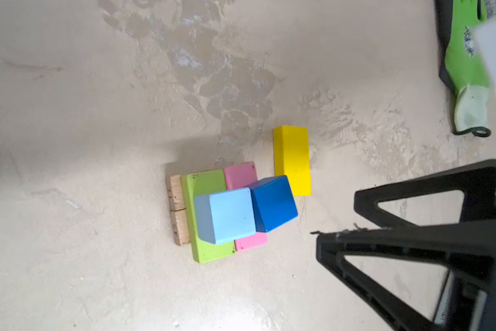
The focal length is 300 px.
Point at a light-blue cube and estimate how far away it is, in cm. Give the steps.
Pixel: (224, 210)
Edge pixels: (221, 192), (229, 241)
Span in the image = √((229 - 221)² + (241 - 192)²) = 50 px
Real span ≈ 3.0 cm
Depth = focal length · real span / span in the image = 300 · 3.0 / 50 = 18.0 cm
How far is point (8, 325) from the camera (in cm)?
18.4
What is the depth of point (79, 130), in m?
0.210
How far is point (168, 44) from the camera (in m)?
0.244
